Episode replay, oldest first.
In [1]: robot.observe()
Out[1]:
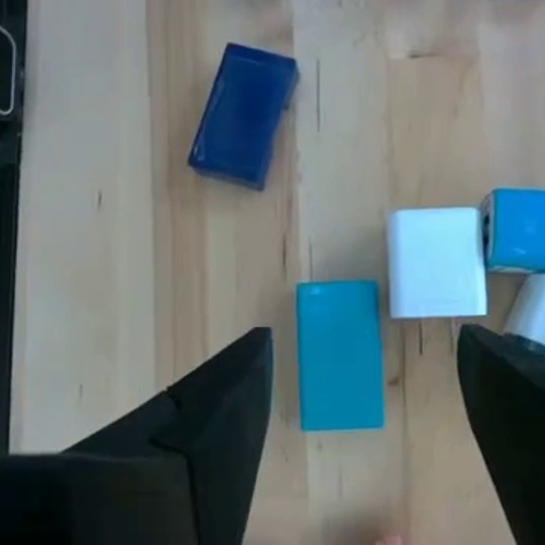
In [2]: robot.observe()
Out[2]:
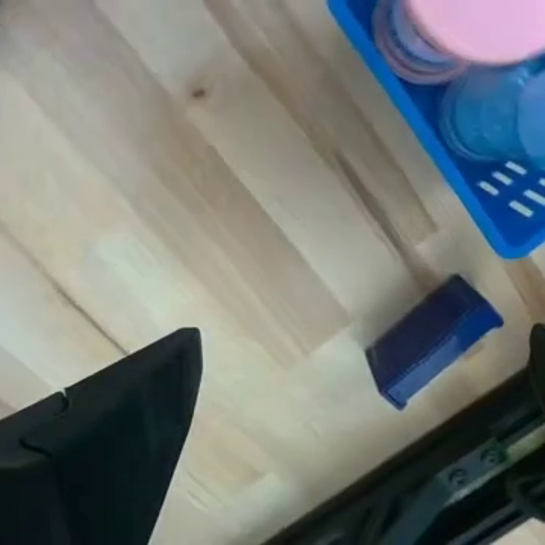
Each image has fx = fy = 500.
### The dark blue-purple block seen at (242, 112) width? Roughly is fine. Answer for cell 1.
Roughly 34 mm.

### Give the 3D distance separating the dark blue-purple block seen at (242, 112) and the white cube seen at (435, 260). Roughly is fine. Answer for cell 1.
Approximately 110 mm.

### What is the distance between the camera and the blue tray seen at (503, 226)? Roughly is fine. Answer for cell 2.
185 mm, roughly.

